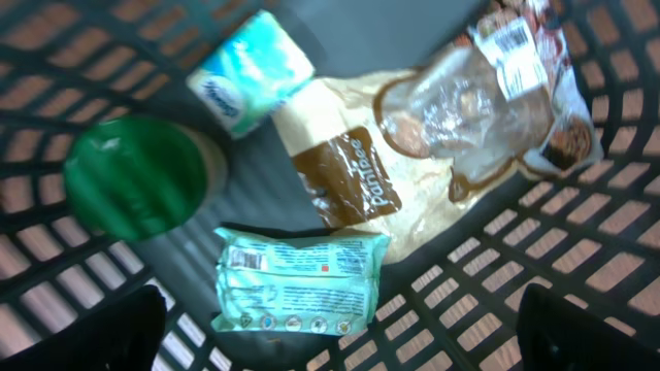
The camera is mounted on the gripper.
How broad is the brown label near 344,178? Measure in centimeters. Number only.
6.0
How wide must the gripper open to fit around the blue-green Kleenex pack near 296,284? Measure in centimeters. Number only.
6.9
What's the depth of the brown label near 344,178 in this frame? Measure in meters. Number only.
0.254
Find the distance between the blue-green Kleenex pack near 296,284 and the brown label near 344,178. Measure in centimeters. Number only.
8.7
